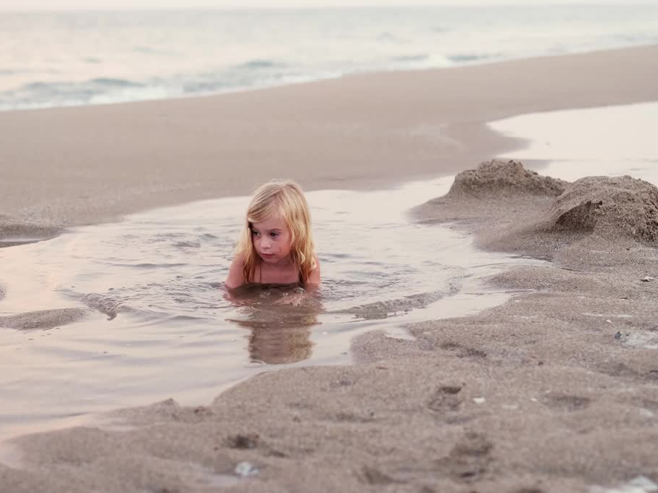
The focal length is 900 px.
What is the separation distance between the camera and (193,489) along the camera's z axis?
109 inches

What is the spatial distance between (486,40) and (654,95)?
937 inches

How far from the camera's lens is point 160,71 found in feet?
78.7

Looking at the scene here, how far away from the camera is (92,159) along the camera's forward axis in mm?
10065

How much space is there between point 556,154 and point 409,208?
316 centimetres

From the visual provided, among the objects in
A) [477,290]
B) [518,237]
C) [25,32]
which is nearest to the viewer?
[477,290]

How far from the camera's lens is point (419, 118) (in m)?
13.1

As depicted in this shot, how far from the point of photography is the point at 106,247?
6509 millimetres

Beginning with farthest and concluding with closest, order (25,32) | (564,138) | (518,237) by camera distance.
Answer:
(25,32) > (564,138) > (518,237)

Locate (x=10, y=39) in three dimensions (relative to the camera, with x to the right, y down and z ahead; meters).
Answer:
(-13.65, -8.88, 38.39)

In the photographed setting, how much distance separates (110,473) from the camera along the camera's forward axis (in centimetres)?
290

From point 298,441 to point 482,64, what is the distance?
68.5ft

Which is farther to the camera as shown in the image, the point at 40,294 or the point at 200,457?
the point at 40,294

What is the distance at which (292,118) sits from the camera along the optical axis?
13150mm

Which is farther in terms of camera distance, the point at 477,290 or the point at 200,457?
the point at 477,290

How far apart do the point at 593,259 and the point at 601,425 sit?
2.63 m

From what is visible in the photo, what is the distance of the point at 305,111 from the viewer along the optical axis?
45.4 feet

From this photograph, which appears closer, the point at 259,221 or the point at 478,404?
the point at 478,404

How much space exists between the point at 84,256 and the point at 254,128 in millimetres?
6262

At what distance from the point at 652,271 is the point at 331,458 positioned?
3023mm

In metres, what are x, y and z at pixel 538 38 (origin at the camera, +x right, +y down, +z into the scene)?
(8.89, -8.84, 38.06)

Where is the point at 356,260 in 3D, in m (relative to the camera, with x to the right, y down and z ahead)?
(0.19, 0.10, 6.18)

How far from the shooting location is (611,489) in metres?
2.68
